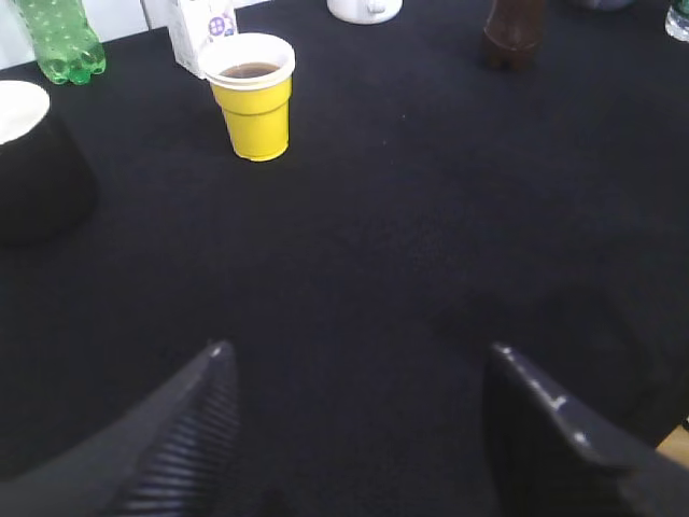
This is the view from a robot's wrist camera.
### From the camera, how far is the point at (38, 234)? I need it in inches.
14.8 in

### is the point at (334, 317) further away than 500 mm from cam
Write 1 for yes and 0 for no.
0

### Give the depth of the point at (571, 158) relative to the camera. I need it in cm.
44.6 cm

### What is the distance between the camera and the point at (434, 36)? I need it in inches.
23.4 in

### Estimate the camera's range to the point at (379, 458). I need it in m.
0.279 m

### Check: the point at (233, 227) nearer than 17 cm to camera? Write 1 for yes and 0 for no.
0

